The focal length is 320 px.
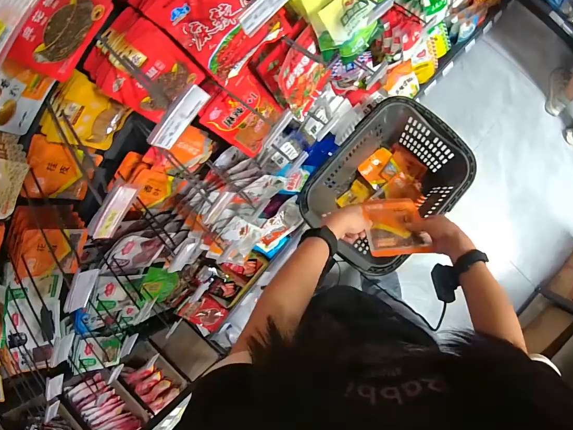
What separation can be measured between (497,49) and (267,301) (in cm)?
164.7

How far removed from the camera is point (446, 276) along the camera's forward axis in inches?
18.91

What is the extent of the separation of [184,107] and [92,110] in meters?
0.29

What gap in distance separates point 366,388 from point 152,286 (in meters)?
0.96

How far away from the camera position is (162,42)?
0.44m

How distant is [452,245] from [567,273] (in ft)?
3.52

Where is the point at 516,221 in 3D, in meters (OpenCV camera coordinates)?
(1.018, 0.023, 1.168)

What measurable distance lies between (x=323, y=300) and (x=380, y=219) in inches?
8.14

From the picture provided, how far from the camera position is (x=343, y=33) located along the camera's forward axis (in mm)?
593

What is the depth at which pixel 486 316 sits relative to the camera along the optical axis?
0.38 m

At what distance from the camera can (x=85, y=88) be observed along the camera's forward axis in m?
0.46

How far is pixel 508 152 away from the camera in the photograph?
1.18 meters

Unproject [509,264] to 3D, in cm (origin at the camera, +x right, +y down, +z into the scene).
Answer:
(98.5, 22.1, 117.1)

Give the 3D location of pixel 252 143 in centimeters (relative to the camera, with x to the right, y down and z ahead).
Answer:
(-8.5, -17.3, 76.9)

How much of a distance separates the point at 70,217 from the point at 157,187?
243mm

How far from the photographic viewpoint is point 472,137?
1225mm

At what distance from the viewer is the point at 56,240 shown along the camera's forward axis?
0.55m

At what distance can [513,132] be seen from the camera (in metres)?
1.17
